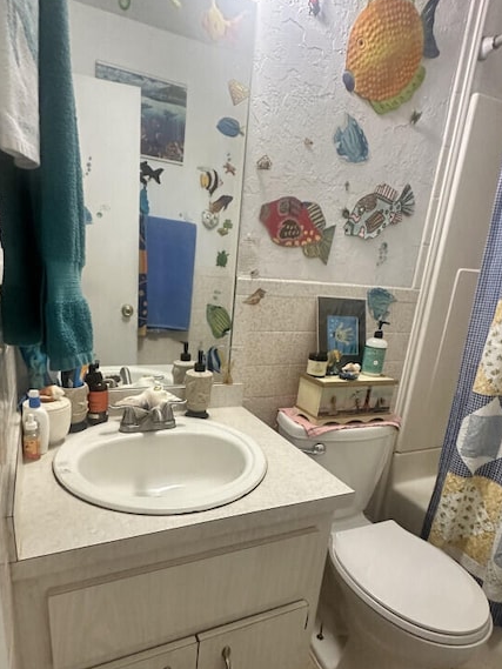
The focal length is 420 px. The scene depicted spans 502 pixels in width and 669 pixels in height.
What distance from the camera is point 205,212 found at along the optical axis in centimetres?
120

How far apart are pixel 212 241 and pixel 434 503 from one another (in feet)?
3.81

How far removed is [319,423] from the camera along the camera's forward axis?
1313mm

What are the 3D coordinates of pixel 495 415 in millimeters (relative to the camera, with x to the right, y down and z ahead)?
(749, 261, 1323)

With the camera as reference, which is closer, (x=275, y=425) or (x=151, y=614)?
(x=151, y=614)

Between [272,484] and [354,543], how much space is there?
1.66 ft

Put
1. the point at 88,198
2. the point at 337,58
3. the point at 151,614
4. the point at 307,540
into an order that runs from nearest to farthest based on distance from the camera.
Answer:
the point at 151,614 → the point at 307,540 → the point at 88,198 → the point at 337,58

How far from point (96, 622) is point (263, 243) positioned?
3.44 ft

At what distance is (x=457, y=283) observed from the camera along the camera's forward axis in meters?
1.59

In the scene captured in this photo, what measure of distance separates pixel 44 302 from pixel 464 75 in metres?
1.51

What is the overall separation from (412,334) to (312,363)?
462 millimetres

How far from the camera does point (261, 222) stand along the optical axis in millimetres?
1294

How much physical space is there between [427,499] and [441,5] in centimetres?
159

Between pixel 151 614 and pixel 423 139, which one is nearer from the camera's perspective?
pixel 151 614

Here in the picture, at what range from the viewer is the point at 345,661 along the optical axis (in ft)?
3.86

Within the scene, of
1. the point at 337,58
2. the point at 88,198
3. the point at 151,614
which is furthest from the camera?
the point at 337,58

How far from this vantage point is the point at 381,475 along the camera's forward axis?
1.54 m

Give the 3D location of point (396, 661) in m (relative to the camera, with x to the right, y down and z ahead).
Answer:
(0.39, 0.88, 1.04)

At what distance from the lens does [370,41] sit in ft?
4.37

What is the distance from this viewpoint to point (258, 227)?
1.29m

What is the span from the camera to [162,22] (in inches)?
43.3

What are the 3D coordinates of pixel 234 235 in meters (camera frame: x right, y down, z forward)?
(-0.05, -0.27, 1.25)

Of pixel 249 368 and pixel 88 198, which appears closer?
pixel 88 198
